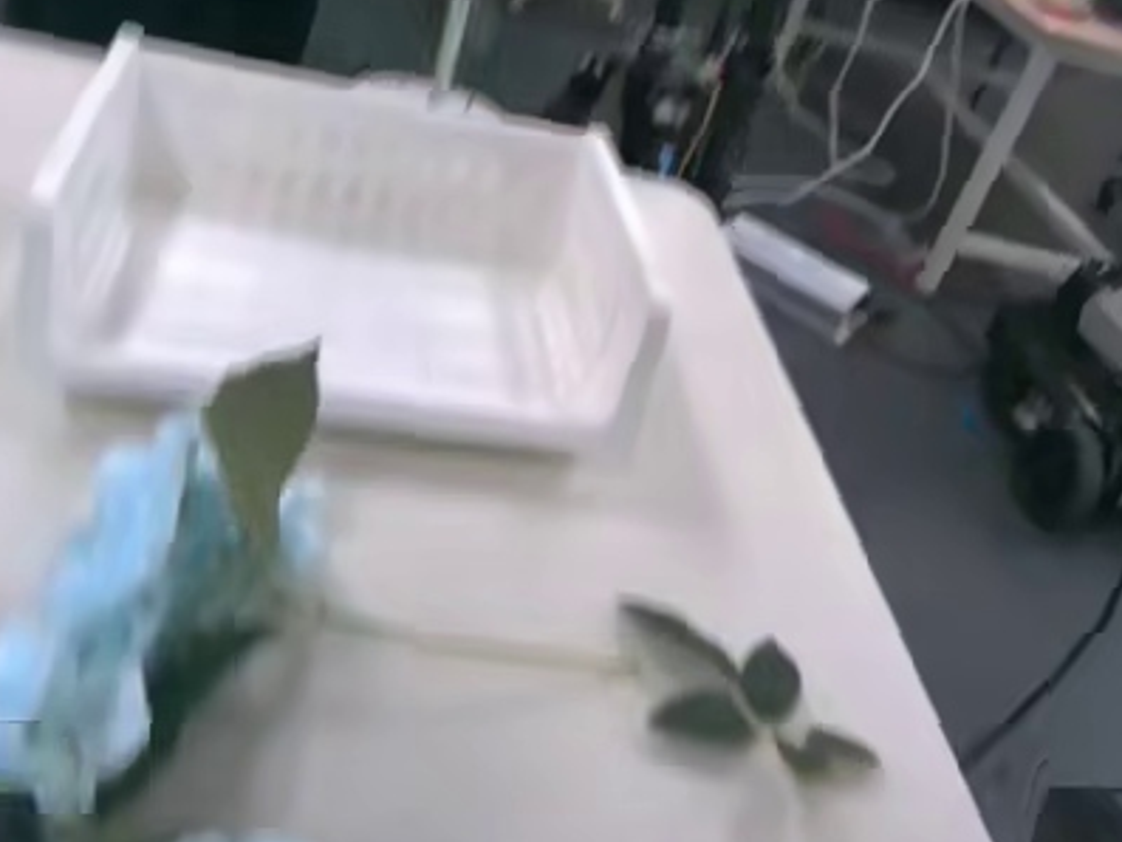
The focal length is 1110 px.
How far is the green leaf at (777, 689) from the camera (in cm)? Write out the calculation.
True span ≈ 3.5 cm
Opposite edges: (746, 658), (796, 708)
Span in the image = √((796 − 746)² + (708 − 658)²) = 71 px
Depth = focal length × true span / span in the image = 1110 × 3.5 / 71 = 54.7 cm
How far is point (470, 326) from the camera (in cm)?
79.2
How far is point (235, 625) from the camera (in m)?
0.497
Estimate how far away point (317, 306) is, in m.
0.760
